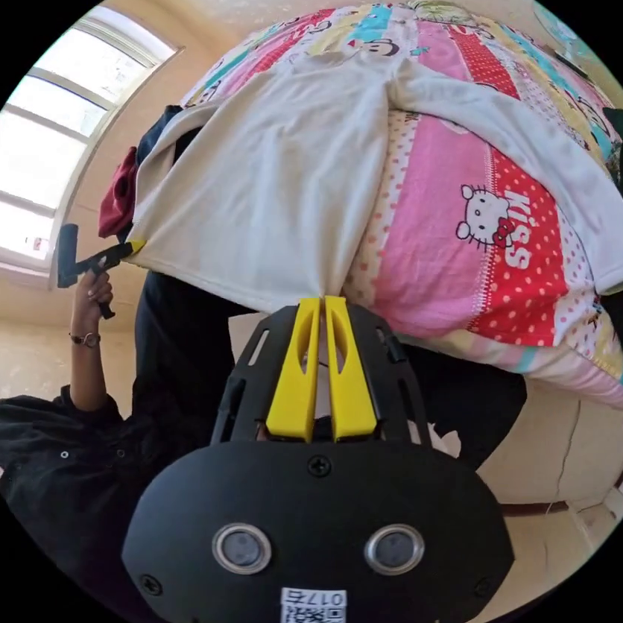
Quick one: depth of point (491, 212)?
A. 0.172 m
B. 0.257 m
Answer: A
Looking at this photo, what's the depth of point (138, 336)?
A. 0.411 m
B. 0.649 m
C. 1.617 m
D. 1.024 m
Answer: A
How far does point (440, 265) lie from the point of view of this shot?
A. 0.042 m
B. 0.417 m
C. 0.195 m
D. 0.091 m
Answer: C
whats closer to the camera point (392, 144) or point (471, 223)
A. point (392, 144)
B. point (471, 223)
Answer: B
